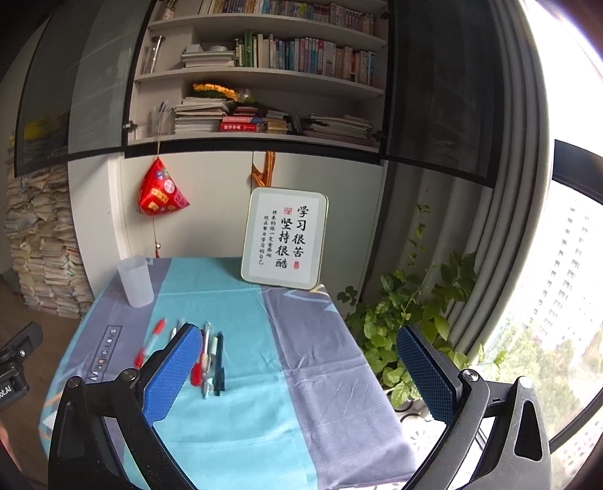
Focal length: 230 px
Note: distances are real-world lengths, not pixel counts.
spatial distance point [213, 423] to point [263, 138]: 821 mm.
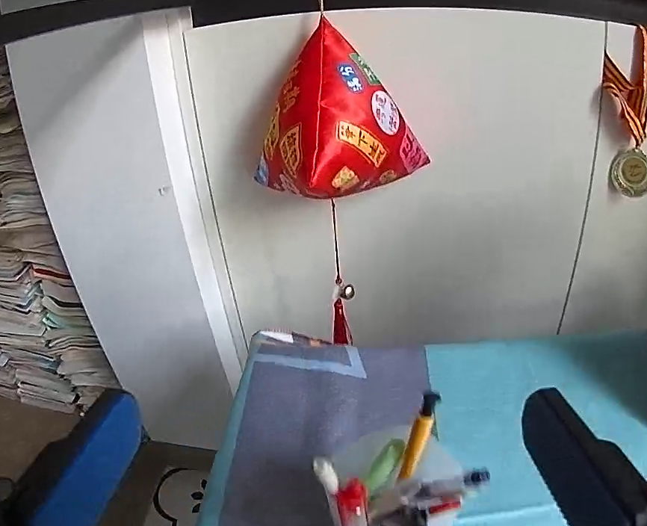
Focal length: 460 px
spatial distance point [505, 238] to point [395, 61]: 281 mm.
